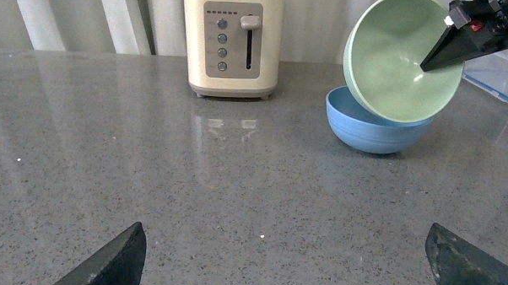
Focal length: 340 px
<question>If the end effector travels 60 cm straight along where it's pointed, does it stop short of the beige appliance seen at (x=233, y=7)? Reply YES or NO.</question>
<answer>NO</answer>
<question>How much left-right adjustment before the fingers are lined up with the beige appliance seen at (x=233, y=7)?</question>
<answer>3.4 cm to the left, more or less.</answer>
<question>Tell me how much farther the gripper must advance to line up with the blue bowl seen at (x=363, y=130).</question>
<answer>About 28.1 cm, forward only.</answer>
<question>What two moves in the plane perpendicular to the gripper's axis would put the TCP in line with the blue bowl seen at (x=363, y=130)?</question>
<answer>Go 12.2 cm to the right and 9.2 cm down.</answer>
